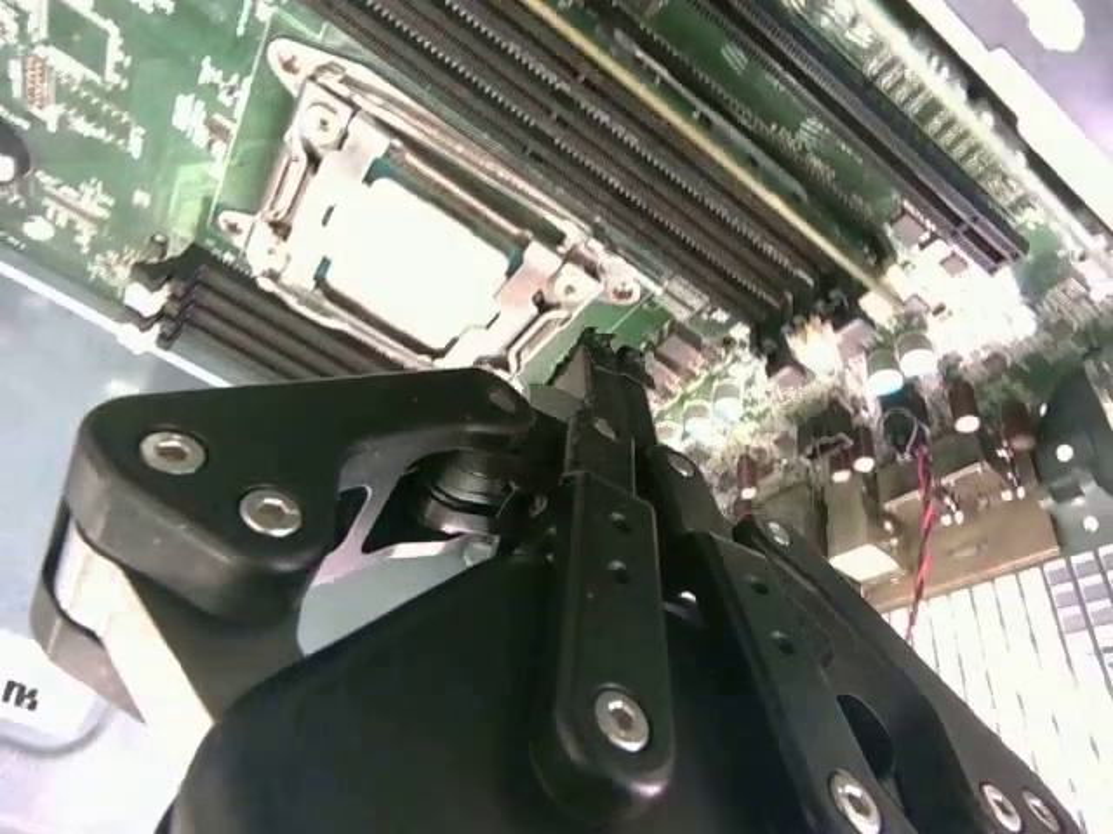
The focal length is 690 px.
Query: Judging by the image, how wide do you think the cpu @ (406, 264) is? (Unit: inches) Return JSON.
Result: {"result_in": 1.7}
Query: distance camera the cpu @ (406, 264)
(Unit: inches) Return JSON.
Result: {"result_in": 7.0}
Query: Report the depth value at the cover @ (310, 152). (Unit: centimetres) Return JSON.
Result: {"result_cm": 16.3}
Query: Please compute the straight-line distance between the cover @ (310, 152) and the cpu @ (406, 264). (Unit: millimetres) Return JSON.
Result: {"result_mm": 35}
